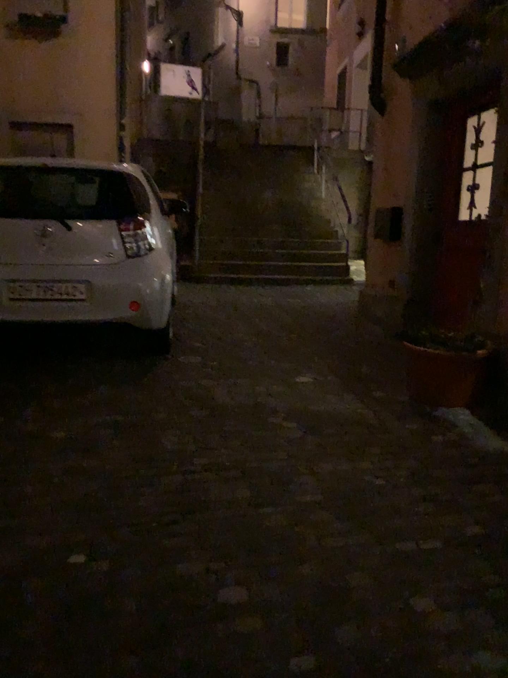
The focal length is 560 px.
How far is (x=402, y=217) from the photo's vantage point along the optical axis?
4949 millimetres

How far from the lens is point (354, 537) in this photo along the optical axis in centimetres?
211

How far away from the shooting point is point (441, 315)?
3732 mm

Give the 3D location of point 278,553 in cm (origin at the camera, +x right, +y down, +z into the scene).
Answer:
(9, 80, 201)

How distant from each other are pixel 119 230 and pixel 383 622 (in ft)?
9.86

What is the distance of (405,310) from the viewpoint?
193 inches

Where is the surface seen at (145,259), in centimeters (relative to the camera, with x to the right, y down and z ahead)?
(-75, -50, 392)

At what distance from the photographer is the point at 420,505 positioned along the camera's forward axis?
91.6 inches

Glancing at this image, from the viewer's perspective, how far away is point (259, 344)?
4508 millimetres

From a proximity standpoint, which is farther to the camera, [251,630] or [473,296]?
[473,296]

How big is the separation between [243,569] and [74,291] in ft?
8.21

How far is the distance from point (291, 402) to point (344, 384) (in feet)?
1.64

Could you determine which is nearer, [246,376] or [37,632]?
[37,632]

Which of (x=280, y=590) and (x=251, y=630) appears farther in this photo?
(x=280, y=590)

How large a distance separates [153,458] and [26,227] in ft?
6.47

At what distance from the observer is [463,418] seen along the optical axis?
10.5ft

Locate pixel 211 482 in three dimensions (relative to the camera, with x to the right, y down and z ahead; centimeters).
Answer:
(-18, 67, 249)

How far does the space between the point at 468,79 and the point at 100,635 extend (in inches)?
161

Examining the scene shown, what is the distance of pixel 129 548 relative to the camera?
2021mm

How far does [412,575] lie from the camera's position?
6.30 feet

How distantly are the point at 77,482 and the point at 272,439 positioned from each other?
3.24ft

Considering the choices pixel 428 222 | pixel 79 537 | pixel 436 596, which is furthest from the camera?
pixel 428 222

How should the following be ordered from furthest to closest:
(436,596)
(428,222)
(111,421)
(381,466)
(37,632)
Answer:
(428,222)
(111,421)
(381,466)
(436,596)
(37,632)
